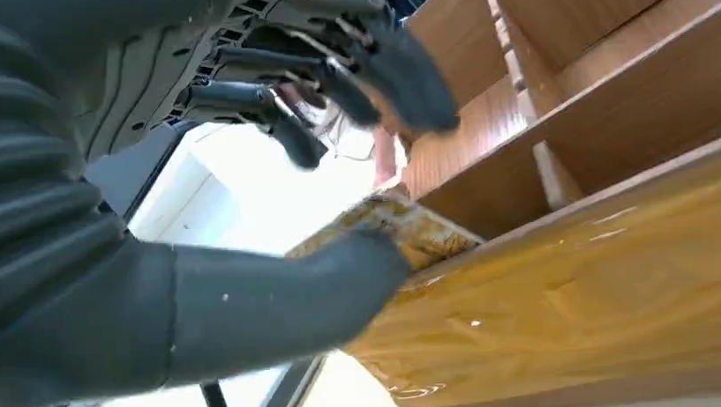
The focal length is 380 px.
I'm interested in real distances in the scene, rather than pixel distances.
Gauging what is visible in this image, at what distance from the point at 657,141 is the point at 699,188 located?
35mm

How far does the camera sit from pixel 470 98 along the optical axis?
8.93 inches

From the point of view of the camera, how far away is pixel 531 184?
0.12m

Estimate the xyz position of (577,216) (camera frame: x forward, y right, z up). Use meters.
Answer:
(0.081, 0.047, -0.003)

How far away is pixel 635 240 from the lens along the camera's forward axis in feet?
0.26

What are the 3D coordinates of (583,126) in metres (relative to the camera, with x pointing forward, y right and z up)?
(0.100, 0.060, 0.021)

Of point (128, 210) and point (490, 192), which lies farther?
point (128, 210)

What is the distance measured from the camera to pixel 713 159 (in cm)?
6.7

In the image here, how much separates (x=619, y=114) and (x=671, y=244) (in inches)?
1.47

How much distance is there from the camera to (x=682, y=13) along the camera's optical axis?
14.3cm

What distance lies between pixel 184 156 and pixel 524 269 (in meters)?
0.49

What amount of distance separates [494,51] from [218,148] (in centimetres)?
38.6

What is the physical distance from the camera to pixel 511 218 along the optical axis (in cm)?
12.4

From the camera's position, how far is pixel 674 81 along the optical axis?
0.09m

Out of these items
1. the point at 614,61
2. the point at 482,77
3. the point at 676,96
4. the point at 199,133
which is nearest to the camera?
the point at 676,96

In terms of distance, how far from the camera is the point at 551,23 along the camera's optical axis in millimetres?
171

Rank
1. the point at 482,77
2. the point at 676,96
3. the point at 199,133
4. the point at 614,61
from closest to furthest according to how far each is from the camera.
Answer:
the point at 676,96
the point at 614,61
the point at 482,77
the point at 199,133

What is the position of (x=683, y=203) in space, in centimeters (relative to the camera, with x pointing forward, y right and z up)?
(7.1, 6.2, 0.0)

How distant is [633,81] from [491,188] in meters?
0.05

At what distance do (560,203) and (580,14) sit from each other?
0.12 m

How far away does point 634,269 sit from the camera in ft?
0.27

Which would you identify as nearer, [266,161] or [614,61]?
[614,61]

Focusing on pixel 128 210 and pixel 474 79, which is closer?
pixel 474 79
